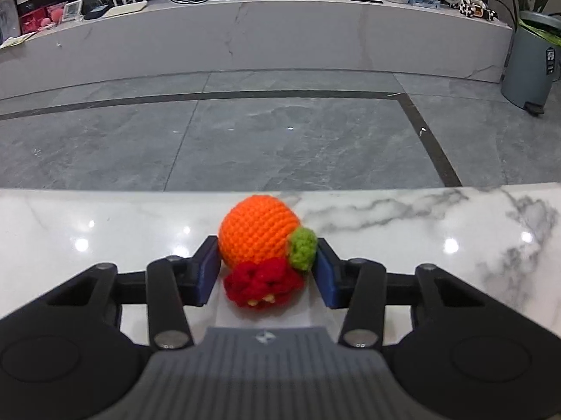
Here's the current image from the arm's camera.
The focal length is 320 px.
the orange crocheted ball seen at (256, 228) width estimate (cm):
3.5
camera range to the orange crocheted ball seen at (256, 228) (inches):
5.0
